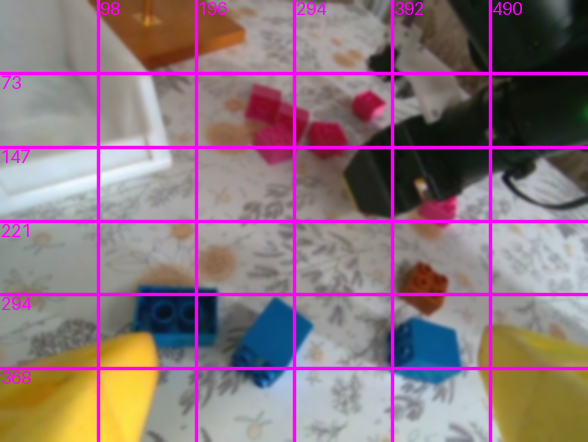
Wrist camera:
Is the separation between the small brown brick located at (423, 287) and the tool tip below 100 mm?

no

